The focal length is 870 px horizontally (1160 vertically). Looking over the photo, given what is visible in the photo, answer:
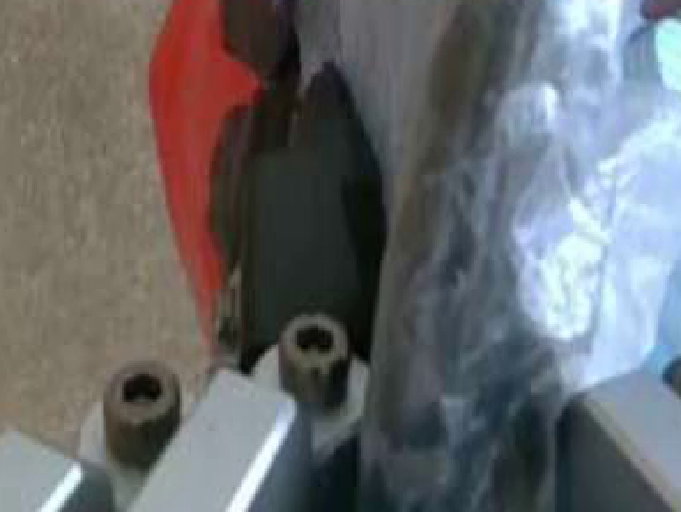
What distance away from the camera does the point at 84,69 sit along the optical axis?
51.4cm

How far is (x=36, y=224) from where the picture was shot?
49.4 centimetres

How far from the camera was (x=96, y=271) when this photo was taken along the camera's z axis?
51.1 centimetres

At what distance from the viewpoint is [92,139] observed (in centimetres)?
51.4

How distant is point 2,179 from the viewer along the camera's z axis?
0.485m

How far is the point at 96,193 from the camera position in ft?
1.685
